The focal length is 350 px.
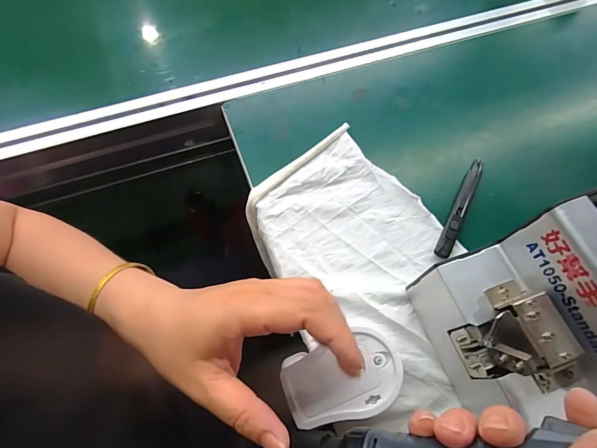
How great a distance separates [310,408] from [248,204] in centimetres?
21.3

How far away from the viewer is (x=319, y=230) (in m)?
0.36

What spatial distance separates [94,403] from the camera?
0.20 metres

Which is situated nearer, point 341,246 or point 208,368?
point 208,368

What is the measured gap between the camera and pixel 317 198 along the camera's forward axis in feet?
1.24

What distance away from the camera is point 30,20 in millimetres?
852

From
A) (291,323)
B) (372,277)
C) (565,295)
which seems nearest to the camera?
(291,323)

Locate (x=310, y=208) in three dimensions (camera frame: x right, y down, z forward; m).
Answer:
(0.013, -0.017, 0.370)

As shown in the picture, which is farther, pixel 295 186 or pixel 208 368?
pixel 295 186

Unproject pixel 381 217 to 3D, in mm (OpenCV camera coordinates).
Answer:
(89, -7, 371)

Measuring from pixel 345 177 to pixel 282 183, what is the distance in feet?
0.23

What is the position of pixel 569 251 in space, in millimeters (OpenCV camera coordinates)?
(170, 17, 218)

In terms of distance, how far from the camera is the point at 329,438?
0.20 meters

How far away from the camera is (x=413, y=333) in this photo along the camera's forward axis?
319mm

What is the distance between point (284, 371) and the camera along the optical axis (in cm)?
26.5

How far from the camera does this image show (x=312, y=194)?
14.92 inches

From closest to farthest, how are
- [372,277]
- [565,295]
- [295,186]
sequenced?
1. [565,295]
2. [372,277]
3. [295,186]

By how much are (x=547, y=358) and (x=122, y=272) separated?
0.30 m

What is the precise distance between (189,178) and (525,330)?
861 mm

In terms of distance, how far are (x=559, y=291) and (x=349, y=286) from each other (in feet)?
0.53

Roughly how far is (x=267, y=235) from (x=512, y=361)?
23.3 cm

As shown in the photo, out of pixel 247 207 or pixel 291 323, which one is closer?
pixel 291 323

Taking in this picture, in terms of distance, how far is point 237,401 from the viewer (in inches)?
7.62
